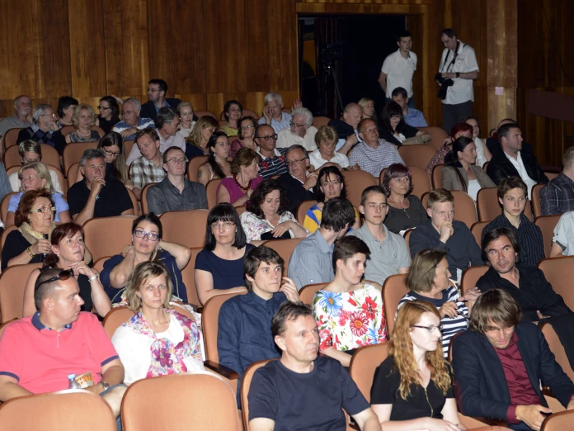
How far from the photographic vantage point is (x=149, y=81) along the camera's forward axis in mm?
8967

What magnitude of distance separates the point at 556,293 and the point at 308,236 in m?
1.44

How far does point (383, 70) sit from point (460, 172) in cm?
365

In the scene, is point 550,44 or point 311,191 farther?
point 550,44

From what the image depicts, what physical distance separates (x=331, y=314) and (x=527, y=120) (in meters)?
6.86

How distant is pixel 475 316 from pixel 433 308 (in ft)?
1.18

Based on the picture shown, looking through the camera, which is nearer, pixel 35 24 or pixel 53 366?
pixel 53 366

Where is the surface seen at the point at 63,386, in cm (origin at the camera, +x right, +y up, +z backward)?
(-91, -70, -321)

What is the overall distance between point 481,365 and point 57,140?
17.8ft

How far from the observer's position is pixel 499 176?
254 inches

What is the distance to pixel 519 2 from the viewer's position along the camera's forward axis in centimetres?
985

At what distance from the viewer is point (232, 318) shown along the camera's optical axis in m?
3.45

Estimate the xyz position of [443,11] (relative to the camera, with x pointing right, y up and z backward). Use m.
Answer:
(2.09, 2.71, -10.58)

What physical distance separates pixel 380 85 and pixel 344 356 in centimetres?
695

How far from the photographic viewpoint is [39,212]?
4.38 metres

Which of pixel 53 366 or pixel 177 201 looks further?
pixel 177 201

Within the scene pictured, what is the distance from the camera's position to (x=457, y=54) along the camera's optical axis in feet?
30.5

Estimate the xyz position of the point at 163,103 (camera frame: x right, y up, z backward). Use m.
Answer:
(-1.33, 1.21, -8.52)

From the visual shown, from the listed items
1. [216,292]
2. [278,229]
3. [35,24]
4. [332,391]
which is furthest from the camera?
[35,24]

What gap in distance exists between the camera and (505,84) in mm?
10033

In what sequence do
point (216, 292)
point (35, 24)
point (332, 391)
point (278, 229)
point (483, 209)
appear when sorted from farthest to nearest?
point (35, 24) → point (483, 209) → point (278, 229) → point (216, 292) → point (332, 391)

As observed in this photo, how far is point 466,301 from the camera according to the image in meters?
3.95

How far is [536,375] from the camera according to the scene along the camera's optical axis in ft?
10.9
